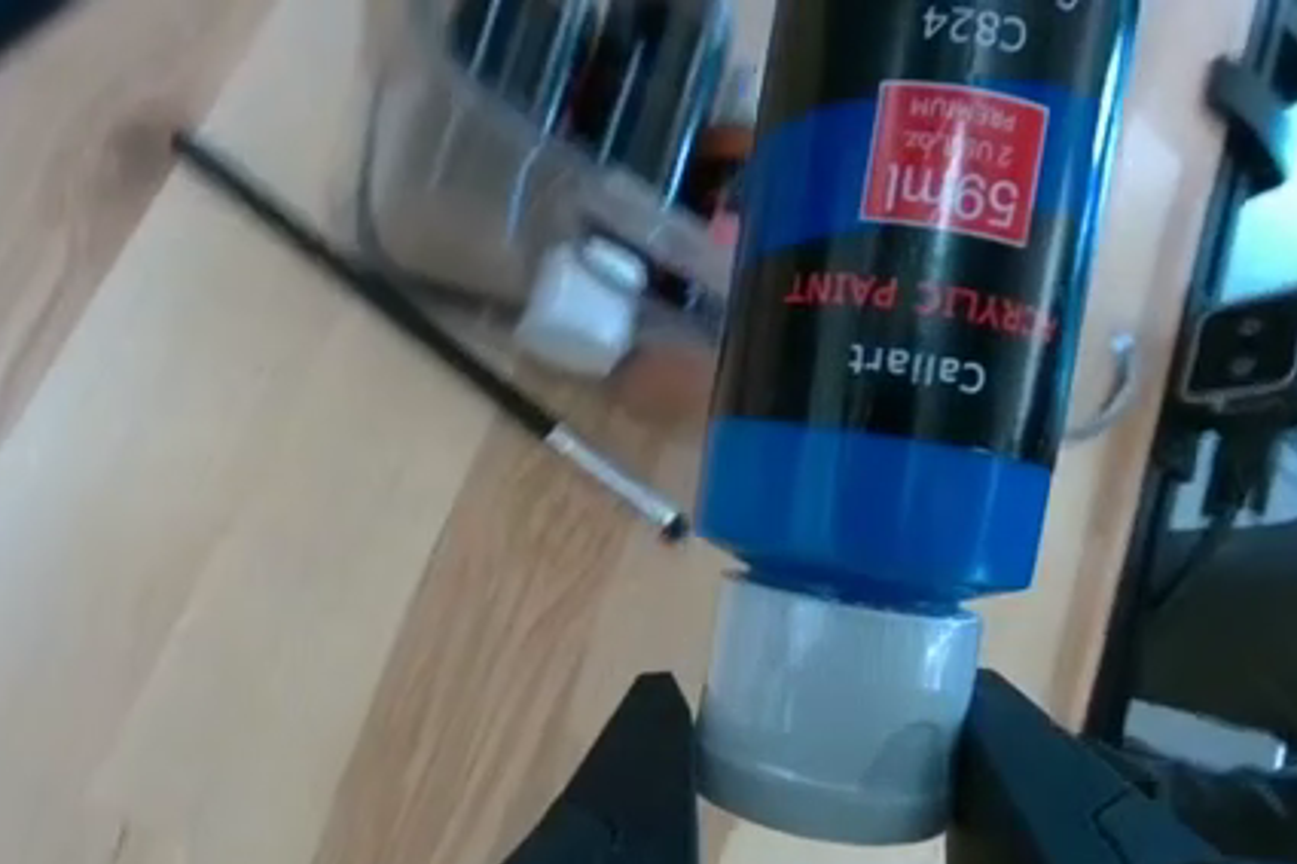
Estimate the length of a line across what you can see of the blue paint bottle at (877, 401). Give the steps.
Physical size ≈ 3.3 cm
Edge pixels: (719, 372), (1061, 435)
Apparent size = √((1061 - 719)² + (435 - 372)²) = 348 px
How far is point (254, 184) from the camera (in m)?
0.227
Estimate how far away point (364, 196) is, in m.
0.239
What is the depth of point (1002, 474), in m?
0.089
